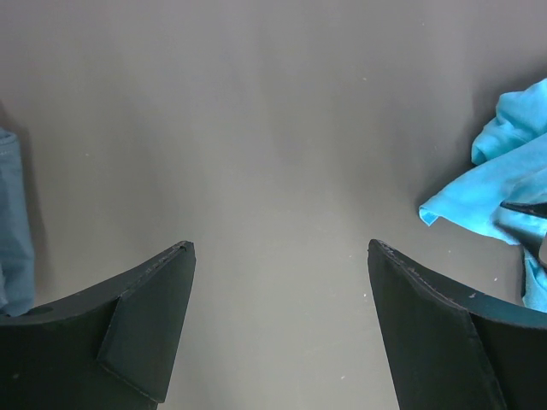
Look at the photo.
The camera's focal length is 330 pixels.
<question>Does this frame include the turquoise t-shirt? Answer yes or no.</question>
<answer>yes</answer>
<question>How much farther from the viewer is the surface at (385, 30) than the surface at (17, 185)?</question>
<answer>0.049 m</answer>
